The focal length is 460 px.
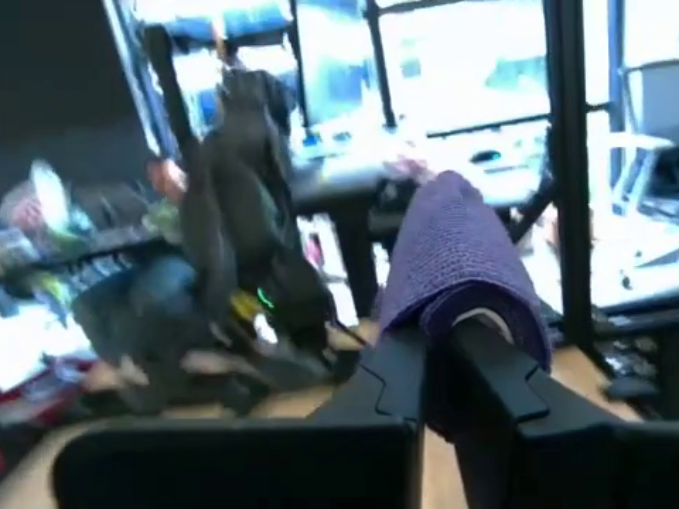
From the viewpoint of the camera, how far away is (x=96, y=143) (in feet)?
10.52

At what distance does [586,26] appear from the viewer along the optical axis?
1.483 feet

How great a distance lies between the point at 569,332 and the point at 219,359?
47.7 cm

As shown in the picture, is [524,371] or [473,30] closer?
[524,371]

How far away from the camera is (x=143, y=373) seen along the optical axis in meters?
0.71

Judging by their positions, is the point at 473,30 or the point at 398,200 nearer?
the point at 398,200

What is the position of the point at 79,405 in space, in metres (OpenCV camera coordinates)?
(-0.363, 0.213, 0.678)

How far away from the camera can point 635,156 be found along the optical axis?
203.6cm

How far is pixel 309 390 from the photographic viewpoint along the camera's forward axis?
0.61 metres

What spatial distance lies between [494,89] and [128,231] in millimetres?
2579

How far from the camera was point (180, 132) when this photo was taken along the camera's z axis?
1.05 meters

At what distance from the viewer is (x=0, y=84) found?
3101mm

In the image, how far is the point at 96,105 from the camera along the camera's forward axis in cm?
316.2

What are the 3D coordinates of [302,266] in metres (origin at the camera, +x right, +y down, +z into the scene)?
(-0.046, 0.015, 0.589)

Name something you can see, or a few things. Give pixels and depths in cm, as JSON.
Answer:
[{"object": "strip", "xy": [460, 255], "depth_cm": 10.1}]

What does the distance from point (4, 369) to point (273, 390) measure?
302.5cm

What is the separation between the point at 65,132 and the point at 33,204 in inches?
22.00
